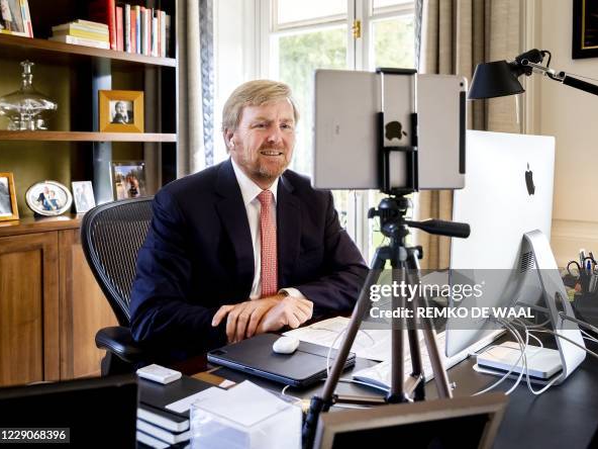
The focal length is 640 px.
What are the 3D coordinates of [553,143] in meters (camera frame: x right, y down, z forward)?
(0.56, -0.18, 1.42)

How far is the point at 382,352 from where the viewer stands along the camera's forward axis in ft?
4.57

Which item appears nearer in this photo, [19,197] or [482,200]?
[482,200]

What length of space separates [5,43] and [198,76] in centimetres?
112

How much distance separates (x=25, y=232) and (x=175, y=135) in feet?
3.16

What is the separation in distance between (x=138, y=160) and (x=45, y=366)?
4.06 feet

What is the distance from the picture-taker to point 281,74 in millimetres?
3909

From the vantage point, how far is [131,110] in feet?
10.7

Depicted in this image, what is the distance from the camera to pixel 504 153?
3.89 ft

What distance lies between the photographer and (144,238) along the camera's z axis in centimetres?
204

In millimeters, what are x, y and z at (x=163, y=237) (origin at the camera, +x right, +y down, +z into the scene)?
(-383, 36, 1802)

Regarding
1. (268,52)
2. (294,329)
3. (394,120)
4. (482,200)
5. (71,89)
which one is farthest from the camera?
(268,52)

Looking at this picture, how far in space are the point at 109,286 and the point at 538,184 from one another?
4.00 ft

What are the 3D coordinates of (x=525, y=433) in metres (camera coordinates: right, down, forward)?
(0.36, 0.33, 1.01)

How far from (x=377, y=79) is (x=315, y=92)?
99 millimetres

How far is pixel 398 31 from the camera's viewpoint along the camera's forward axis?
3.36 meters

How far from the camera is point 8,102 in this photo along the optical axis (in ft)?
9.63

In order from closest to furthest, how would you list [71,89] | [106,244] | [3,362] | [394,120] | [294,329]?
[394,120] → [294,329] → [106,244] → [3,362] → [71,89]

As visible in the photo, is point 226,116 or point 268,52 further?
point 268,52

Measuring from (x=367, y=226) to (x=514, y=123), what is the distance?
1083 mm

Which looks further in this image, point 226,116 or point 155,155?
point 155,155

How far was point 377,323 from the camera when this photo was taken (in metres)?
1.65

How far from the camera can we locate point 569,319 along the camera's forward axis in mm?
1342
